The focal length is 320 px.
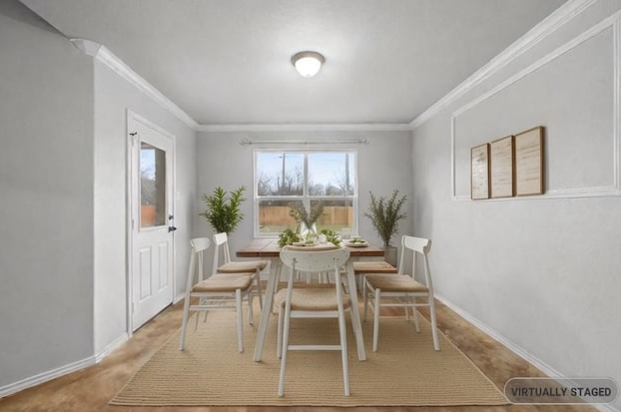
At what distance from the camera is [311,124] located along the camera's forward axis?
496cm

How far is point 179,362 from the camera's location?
2.45 m

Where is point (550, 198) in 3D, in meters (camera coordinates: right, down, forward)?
(1.64, -0.06, 2.22)

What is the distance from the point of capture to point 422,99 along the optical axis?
12.8ft

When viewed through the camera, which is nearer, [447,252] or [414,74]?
[414,74]

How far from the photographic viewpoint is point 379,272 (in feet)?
9.48

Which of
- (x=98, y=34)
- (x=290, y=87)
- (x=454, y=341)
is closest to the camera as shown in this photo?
(x=98, y=34)

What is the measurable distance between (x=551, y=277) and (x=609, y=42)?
1459 mm

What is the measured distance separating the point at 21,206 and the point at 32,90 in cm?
79

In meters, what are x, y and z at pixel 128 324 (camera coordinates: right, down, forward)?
(-1.66, 1.08, 2.95)

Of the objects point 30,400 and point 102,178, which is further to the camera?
point 102,178

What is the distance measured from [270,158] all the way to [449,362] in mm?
3721

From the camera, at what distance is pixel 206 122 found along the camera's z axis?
4.83 m

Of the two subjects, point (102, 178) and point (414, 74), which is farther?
point (414, 74)

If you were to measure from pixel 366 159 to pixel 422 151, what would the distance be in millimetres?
842

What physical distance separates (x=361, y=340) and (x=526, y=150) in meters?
1.89

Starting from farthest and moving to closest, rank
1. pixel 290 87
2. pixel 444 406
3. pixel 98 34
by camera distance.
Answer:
pixel 290 87
pixel 98 34
pixel 444 406

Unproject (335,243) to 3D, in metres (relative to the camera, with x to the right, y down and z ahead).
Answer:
(0.22, 0.33, 2.85)

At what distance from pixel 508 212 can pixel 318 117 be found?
2.78 m

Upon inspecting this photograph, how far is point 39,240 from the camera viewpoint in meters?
2.19

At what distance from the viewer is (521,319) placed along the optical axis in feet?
8.27

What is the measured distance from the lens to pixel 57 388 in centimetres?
212

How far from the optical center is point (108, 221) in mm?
2669
